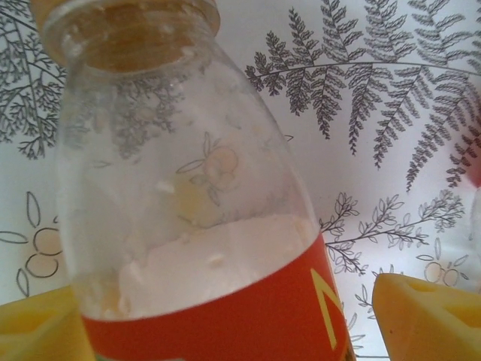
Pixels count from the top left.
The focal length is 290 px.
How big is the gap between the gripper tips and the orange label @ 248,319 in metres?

0.034

